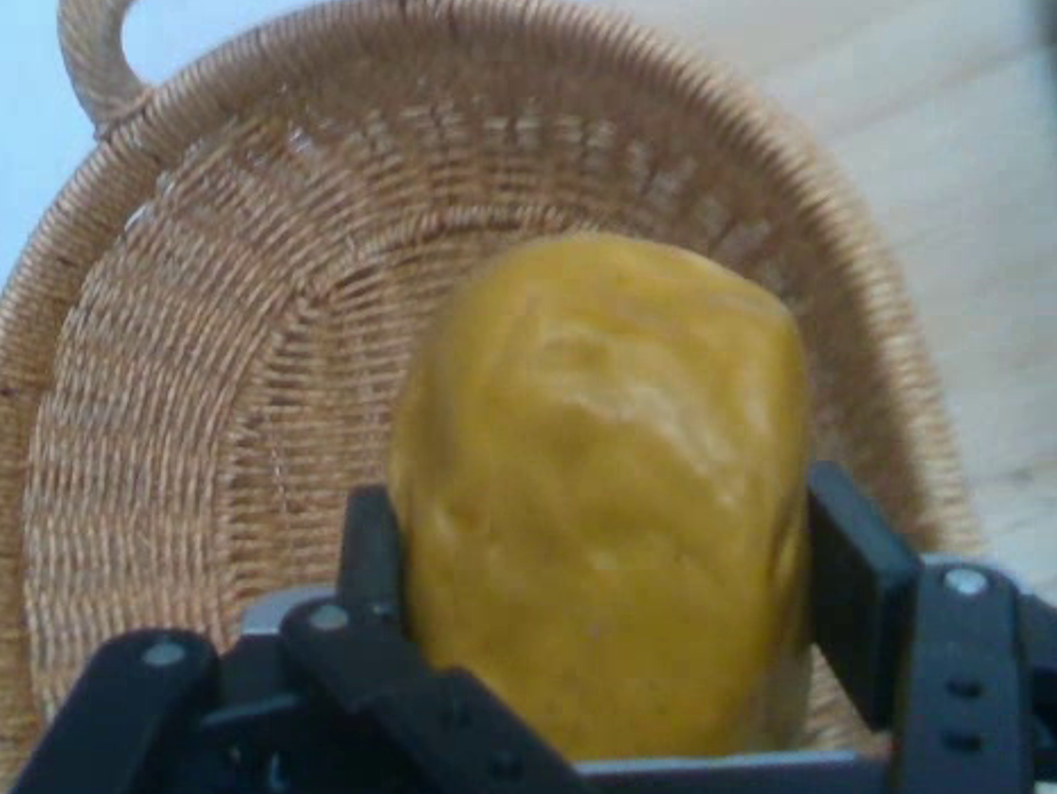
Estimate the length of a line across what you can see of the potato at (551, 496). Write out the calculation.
Real size ≈ 4.9 cm
Edges: (391, 496), (806, 496)
Size in the image = 806 - 391 = 415 px
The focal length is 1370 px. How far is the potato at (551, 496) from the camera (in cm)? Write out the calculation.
Distance = focal length · real size / size in the image = 1370 · 4.9 / 415 = 16.2 cm
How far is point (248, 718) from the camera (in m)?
0.13
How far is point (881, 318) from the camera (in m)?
0.28
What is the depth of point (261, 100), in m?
0.38
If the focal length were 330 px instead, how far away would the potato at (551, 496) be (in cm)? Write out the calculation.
Distance = focal length · real size / size in the image = 330 · 4.9 / 415 = 3.9 cm
